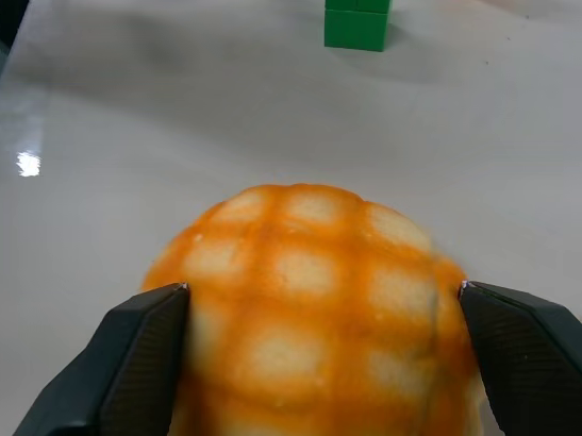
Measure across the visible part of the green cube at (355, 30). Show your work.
Actual size ≈ 3.2 cm
Opposite edges: (324, 28), (385, 32)
Size in the image = √((385 - 324)² + (32 - 28)²) = 61 px
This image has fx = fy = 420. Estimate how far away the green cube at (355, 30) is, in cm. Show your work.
Distance from the camera = focal length · actual size / size in the image = 420 · 3.2 / 61 = 22.0 cm
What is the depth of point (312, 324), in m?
0.078
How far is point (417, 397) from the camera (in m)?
0.077
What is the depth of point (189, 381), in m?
0.081
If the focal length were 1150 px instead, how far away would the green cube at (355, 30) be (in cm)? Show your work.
Distance from the camera = focal length · actual size / size in the image = 1150 · 3.2 / 61 = 60.3 cm
